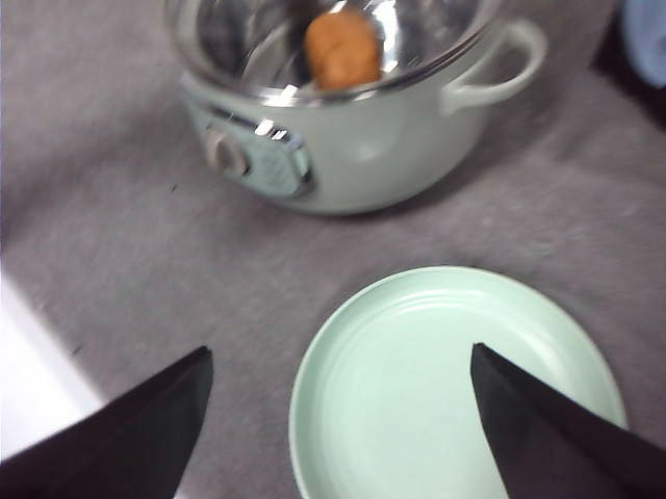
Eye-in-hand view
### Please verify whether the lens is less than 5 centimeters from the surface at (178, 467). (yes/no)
no

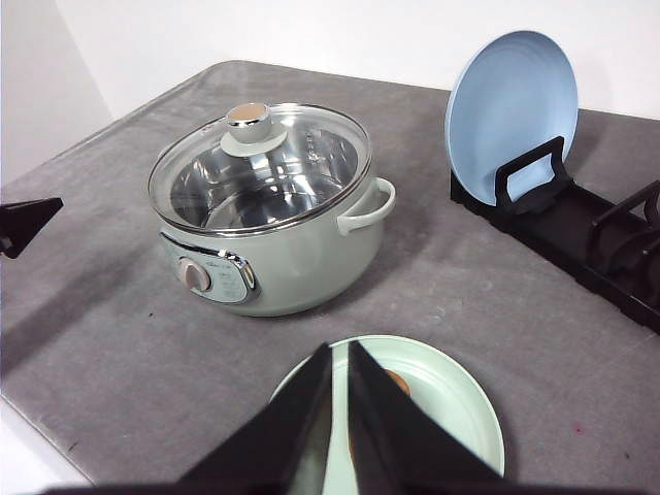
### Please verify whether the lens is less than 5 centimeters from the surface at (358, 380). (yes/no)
no

